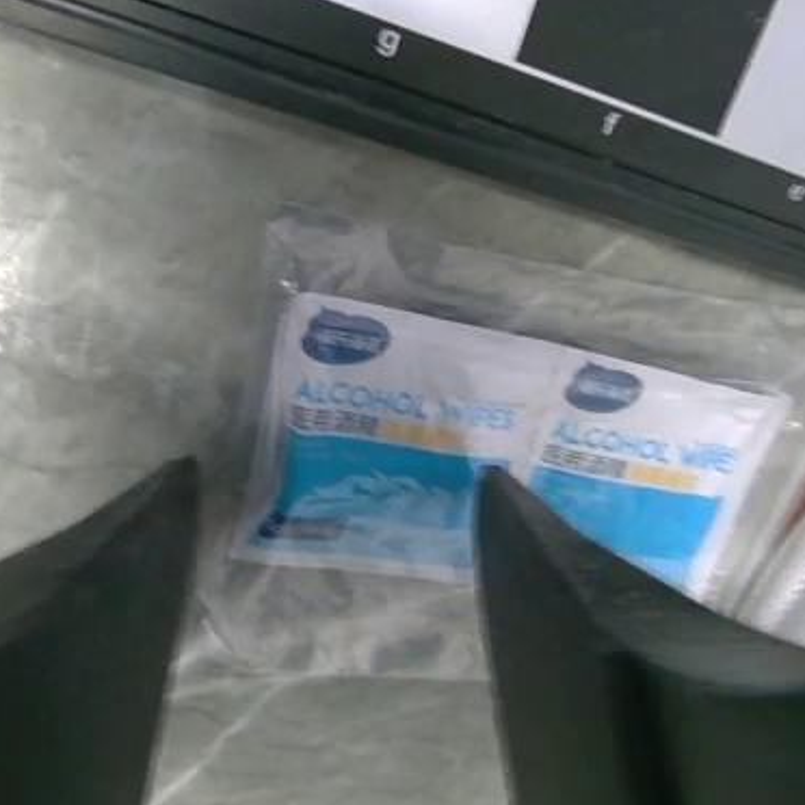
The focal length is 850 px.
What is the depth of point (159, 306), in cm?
14.1
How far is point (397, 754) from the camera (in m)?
0.19
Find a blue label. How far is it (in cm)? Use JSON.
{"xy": [338, 336], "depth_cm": 14.0}
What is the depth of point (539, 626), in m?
0.10
